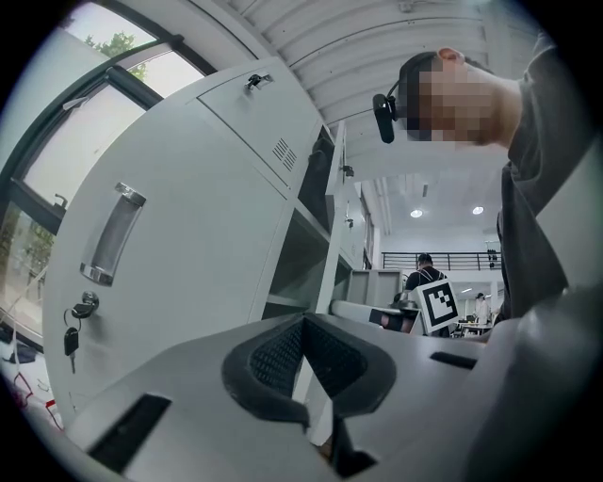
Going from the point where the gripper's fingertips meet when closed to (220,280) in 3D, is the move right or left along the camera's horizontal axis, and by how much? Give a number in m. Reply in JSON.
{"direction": "left", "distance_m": 0.124}

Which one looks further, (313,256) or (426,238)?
(426,238)

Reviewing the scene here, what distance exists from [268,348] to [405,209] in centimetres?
602.6

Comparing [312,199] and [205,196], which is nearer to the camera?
[205,196]

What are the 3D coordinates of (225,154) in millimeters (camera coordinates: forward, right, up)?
(198, -119, 142)

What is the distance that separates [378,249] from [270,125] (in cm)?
607.9

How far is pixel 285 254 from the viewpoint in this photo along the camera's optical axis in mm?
646

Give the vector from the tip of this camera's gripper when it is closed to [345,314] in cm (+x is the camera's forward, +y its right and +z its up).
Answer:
(8.4, 6.1, -5.6)

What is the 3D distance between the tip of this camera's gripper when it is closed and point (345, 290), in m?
0.69

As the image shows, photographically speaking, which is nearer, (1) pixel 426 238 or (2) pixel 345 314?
(2) pixel 345 314

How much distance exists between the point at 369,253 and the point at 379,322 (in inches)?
219.54

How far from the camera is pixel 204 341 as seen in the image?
0.06 meters

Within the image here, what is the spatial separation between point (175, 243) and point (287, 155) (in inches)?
12.07

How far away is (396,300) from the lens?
0.21m

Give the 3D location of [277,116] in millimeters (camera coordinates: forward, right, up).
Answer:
(291, -54, 318)

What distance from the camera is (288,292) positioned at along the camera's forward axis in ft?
1.85

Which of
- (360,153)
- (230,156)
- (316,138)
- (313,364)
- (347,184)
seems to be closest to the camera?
(313,364)

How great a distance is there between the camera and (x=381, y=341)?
6.2 cm

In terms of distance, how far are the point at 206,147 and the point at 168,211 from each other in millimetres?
113

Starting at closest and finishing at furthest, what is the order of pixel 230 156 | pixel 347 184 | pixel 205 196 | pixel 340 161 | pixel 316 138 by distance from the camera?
pixel 205 196, pixel 230 156, pixel 340 161, pixel 316 138, pixel 347 184

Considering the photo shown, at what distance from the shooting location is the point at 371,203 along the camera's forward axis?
472.2 centimetres

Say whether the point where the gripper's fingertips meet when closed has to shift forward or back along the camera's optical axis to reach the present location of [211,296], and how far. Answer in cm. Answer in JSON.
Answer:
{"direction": "forward", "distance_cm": 7.1}

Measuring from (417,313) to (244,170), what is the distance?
1.132 feet

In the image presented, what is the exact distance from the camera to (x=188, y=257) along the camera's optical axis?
160 millimetres

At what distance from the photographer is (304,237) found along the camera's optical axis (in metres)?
0.49

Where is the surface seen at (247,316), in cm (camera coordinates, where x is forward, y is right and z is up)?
(22.7, -9.1, -13.3)

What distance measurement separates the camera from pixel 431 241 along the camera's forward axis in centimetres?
452.0
